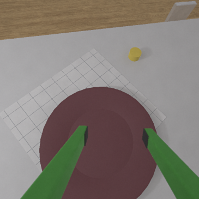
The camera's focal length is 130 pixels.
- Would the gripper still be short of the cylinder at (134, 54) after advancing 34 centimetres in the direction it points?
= nope
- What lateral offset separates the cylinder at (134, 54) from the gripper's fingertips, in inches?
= right by 2.7
